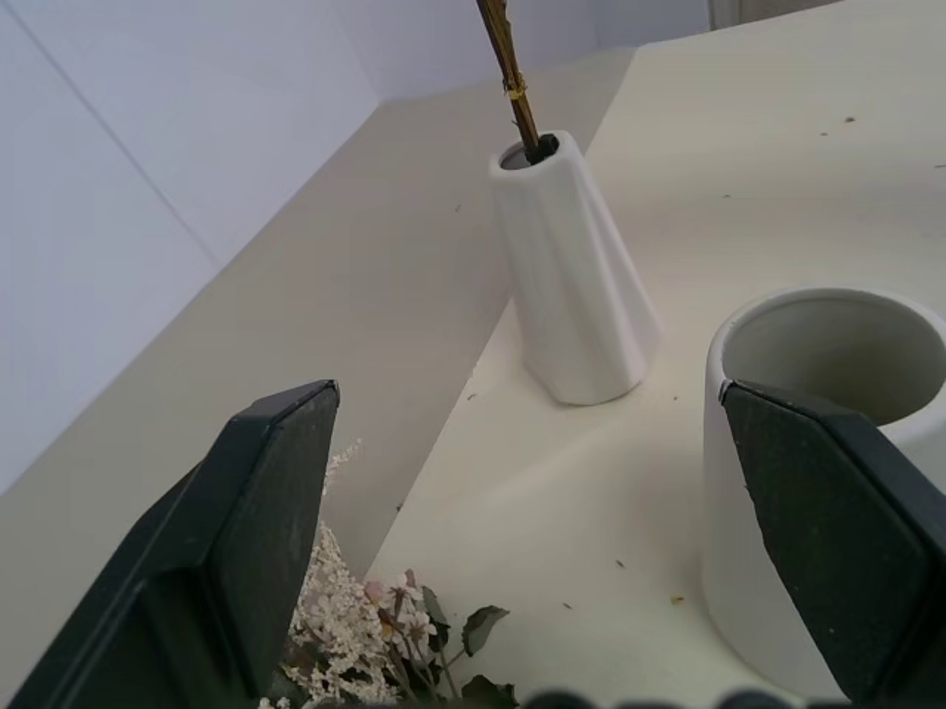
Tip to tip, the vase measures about 15.0 centimetres.
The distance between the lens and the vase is 28.5 centimetres.
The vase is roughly 6.0 centimetres across.
